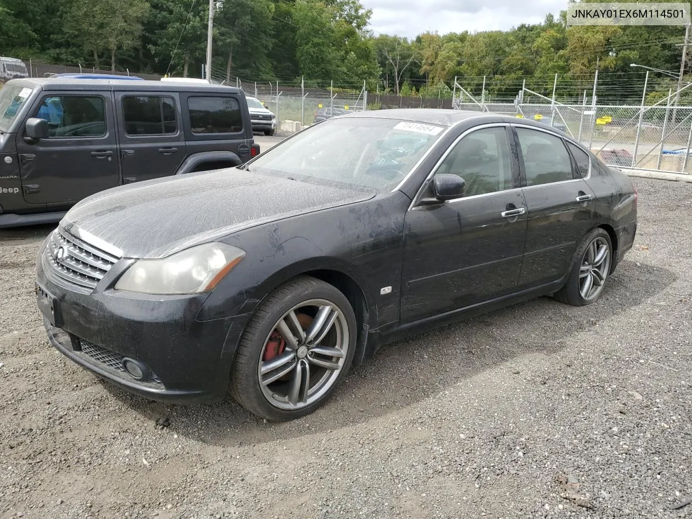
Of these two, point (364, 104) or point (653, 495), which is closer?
point (653, 495)

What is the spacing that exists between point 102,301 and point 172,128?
4939 millimetres

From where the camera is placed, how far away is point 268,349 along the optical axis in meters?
2.92

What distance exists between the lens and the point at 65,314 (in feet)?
9.37

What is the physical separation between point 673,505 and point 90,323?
2.83 meters

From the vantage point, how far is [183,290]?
259 centimetres

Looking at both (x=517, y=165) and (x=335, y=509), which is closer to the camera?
(x=335, y=509)

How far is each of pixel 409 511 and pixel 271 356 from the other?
1009 millimetres

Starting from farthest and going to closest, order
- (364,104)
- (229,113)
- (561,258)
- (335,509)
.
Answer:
(364,104)
(229,113)
(561,258)
(335,509)

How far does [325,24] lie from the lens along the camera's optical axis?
72375mm

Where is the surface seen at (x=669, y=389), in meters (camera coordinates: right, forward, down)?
(2.07, 3.62, 0.83)

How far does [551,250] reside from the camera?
4460 millimetres

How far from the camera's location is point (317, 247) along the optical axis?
2.95 m

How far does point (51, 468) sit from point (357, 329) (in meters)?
1.68

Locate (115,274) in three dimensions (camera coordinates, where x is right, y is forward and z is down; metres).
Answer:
(-1.10, 2.70, 0.07)

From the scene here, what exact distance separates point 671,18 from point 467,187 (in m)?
71.4

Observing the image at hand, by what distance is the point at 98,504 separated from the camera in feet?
7.83

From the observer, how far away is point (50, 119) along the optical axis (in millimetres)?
6362

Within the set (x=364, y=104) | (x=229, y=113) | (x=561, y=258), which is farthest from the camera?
(x=364, y=104)

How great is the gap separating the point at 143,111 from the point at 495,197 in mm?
4778

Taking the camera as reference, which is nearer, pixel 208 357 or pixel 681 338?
pixel 208 357

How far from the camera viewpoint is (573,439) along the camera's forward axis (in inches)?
119

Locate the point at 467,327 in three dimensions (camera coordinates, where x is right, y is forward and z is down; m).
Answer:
(0.96, 4.49, 0.54)
